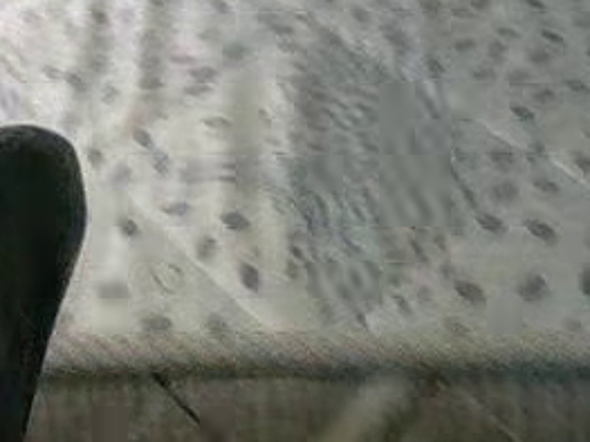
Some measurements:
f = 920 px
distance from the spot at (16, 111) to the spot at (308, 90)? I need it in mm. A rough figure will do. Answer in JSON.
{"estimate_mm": 102}
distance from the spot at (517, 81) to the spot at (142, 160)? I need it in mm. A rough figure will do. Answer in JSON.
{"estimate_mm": 127}
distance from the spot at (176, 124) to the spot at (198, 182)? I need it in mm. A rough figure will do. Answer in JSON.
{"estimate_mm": 28}
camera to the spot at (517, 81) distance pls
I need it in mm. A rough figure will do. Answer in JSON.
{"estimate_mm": 304}
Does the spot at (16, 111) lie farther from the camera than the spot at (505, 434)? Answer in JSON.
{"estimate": true}
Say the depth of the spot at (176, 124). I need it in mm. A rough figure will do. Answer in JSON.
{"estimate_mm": 306}
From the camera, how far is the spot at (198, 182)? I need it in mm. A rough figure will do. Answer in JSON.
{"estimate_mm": 289}
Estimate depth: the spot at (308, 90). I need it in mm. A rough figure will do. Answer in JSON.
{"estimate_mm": 310}
